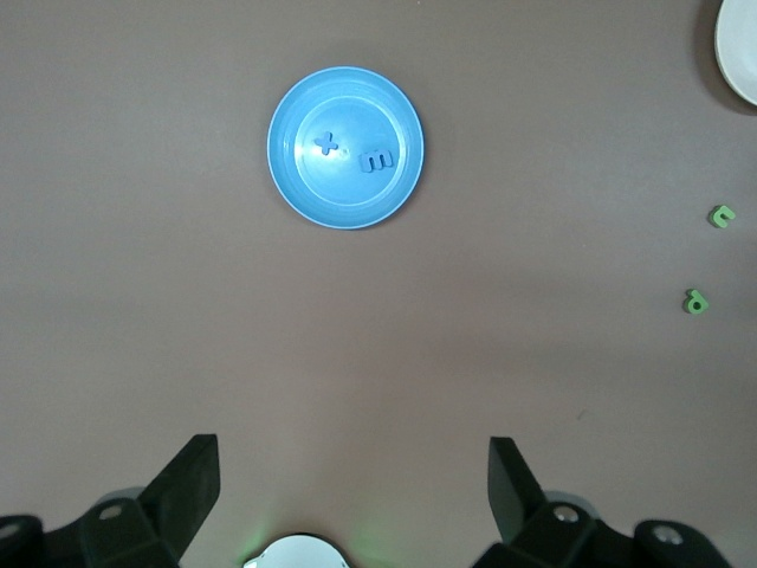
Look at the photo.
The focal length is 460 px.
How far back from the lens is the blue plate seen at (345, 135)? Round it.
Its depth is about 59cm.

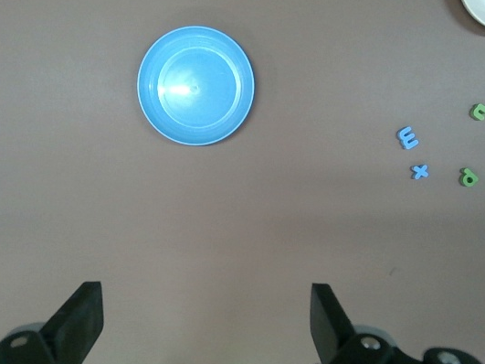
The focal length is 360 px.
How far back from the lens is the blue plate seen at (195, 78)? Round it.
Its depth is about 62cm.

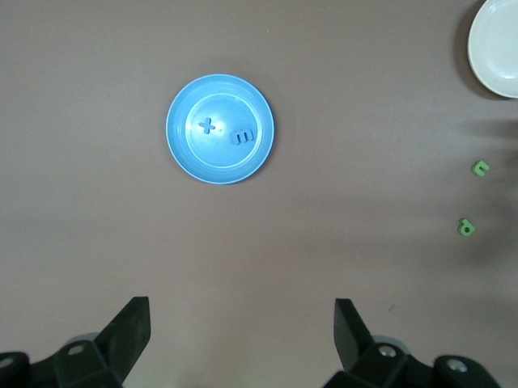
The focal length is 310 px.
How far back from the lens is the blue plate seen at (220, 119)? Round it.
Its depth is about 59cm.

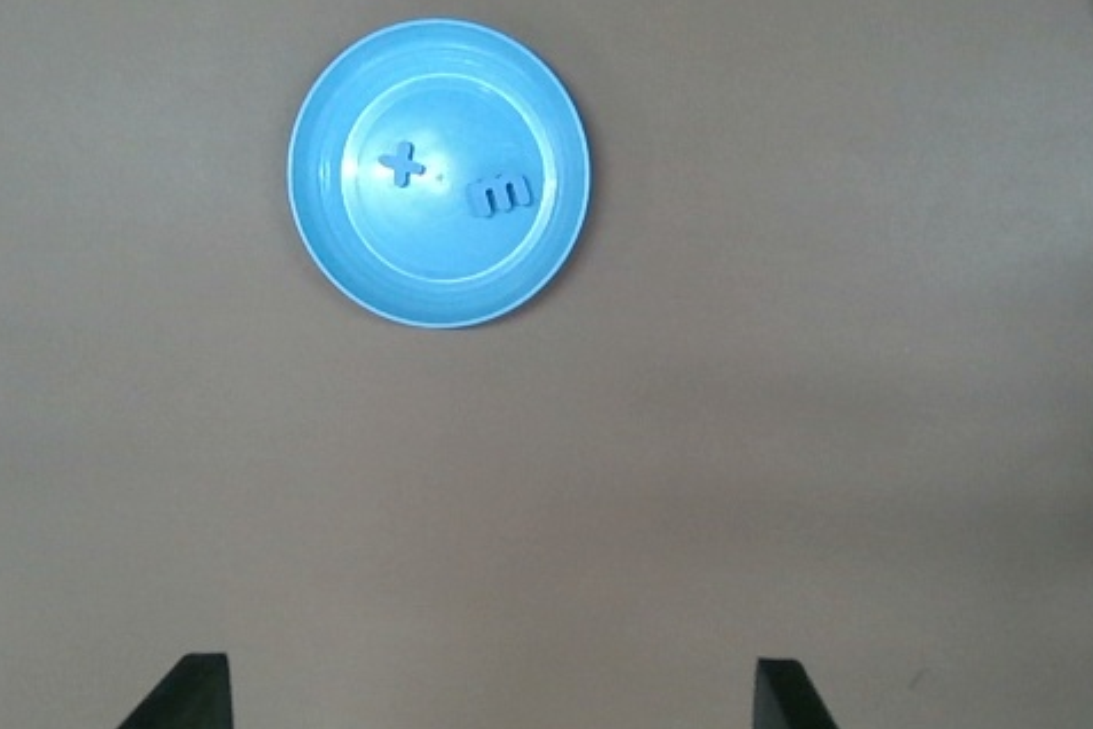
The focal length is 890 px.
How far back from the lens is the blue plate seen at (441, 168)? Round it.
Its depth is about 60cm.

